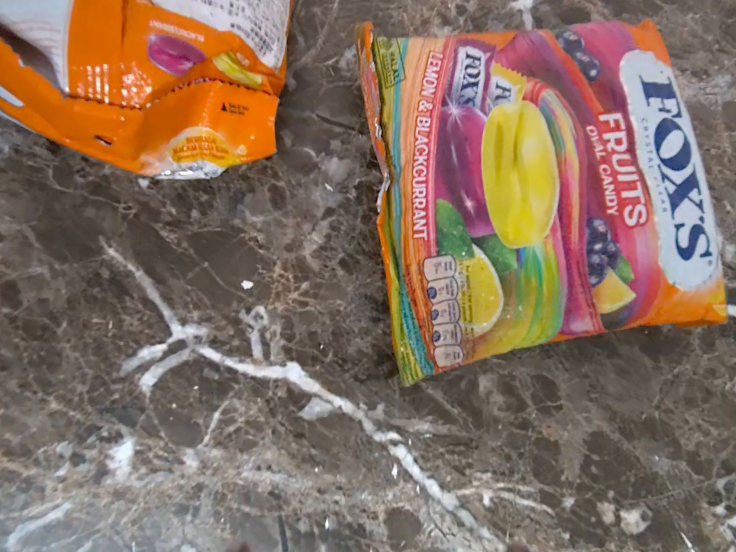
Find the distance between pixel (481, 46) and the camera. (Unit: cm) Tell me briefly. The depth of pixel (481, 46) is 18.6 centimeters.
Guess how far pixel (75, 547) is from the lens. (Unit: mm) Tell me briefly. The camera is separated from pixel (75, 547) by 158 millimeters.
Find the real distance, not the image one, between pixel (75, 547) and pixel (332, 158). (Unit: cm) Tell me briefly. The direct distance between pixel (75, 547) and pixel (332, 158) works out to 17.4 centimeters.
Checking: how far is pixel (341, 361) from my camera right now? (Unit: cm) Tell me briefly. The camera is separated from pixel (341, 361) by 18.5 centimeters.
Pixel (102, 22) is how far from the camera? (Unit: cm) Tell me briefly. The estimated depth of pixel (102, 22) from the camera is 14.3 centimeters.
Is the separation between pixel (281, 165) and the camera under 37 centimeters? yes
